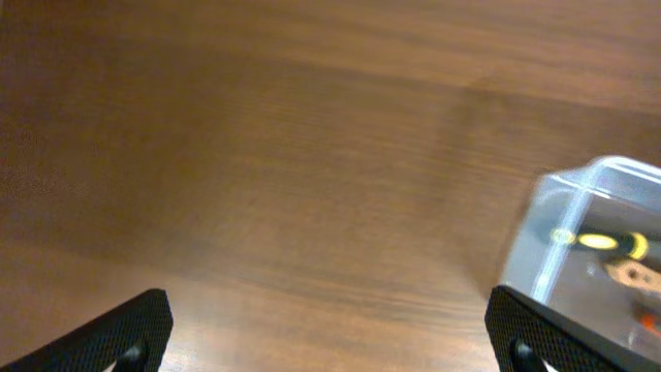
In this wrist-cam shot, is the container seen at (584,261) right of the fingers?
Yep.
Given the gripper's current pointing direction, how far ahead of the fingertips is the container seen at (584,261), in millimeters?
222 millimeters.
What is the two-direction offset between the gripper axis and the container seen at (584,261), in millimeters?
279 millimeters right / 164 millimeters down.
